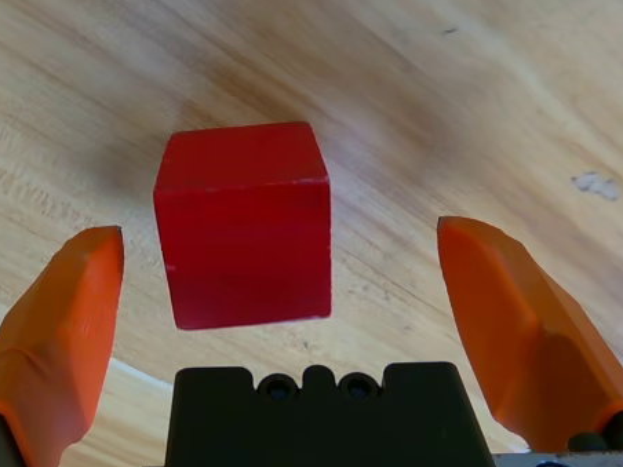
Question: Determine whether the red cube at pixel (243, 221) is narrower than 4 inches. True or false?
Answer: True

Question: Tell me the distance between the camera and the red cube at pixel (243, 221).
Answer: Around 5 inches

